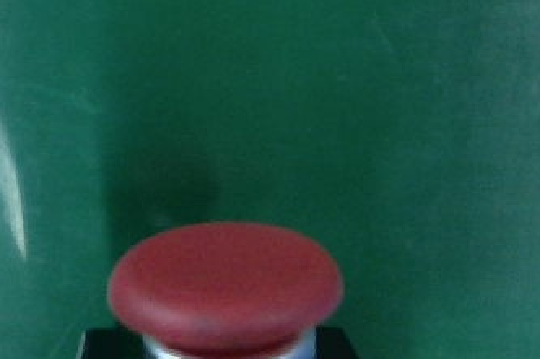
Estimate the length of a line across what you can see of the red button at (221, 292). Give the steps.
True size ≈ 4.1 cm
Opposite edges: (109, 292), (342, 292)
Size in pixels = 342 - 109 = 233 px
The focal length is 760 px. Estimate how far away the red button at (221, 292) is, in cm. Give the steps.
Distance = focal length · true size / size in pixels = 760 · 4.1 / 233 = 13.4 cm
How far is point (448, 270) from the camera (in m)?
0.158
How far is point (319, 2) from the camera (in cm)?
14.4
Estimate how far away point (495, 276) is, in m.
0.158
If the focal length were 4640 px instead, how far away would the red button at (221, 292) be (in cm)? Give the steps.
Distance = focal length · true size / size in pixels = 4640 · 4.1 / 233 = 81.6 cm
